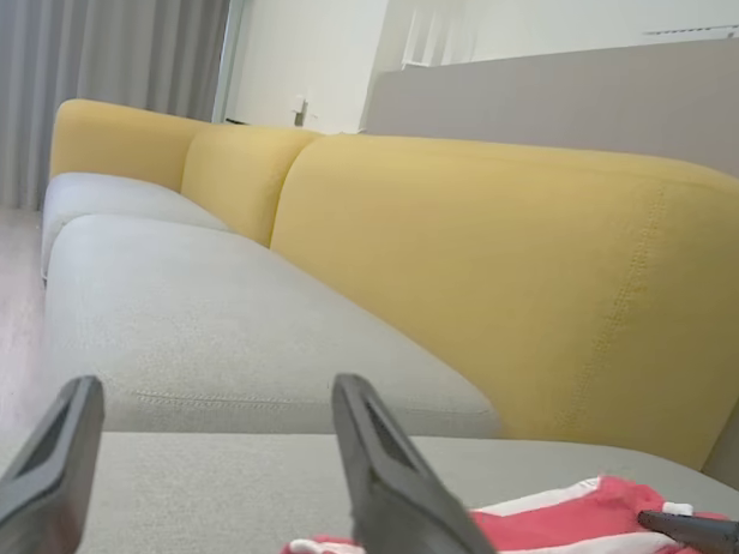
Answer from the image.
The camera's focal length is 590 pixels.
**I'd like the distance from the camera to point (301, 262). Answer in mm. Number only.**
1523

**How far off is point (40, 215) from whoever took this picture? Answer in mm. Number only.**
3109

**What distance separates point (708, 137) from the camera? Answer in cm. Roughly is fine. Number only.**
108

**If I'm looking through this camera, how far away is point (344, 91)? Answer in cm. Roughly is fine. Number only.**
215

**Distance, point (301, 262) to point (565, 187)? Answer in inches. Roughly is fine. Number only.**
30

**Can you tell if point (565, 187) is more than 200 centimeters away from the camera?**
No.

